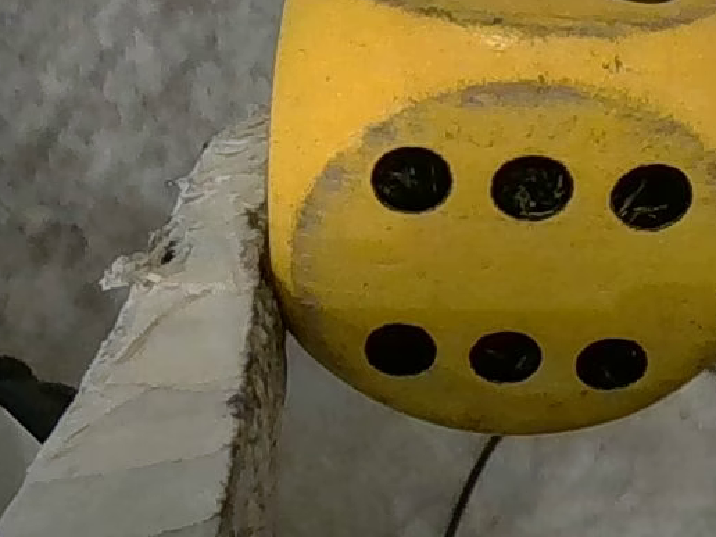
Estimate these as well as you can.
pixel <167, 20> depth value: 67 cm
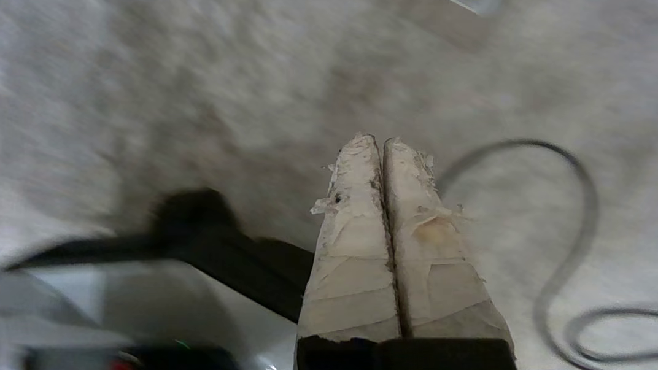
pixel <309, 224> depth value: 60 cm
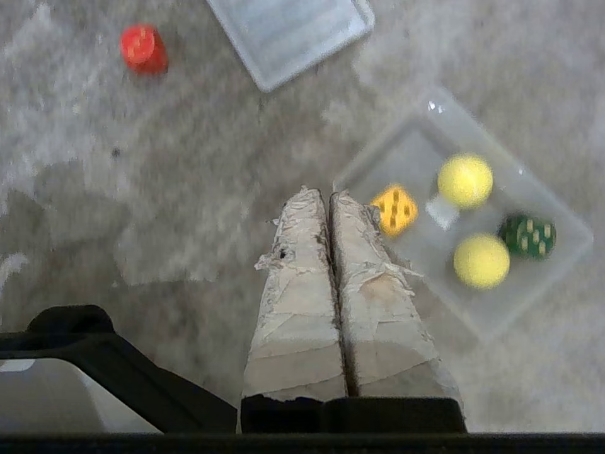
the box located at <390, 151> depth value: 56 cm
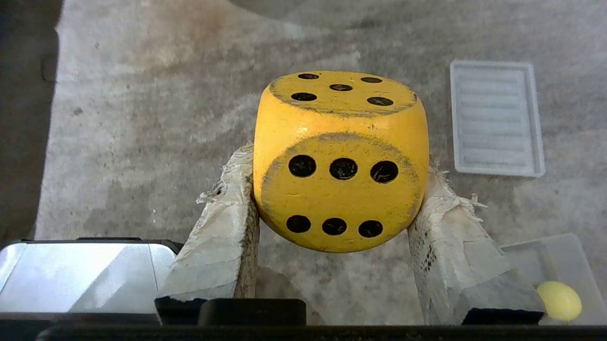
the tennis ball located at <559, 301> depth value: 53 cm
